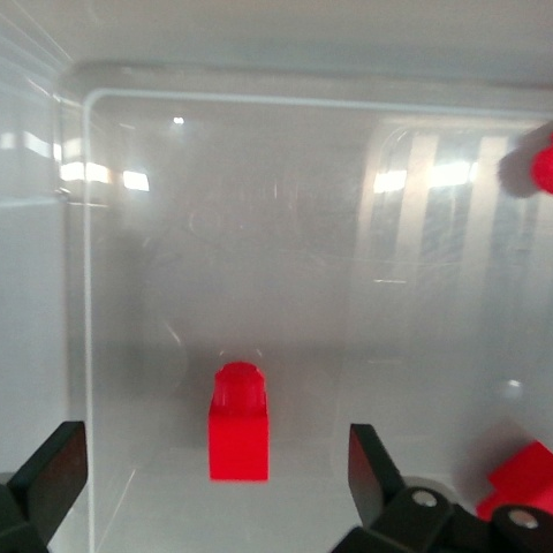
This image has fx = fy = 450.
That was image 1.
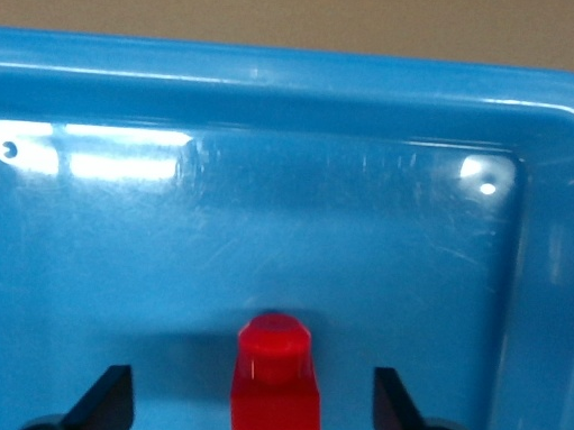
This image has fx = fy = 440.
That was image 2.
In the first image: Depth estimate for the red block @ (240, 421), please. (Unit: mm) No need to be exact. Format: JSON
{"answer_mm": 223}
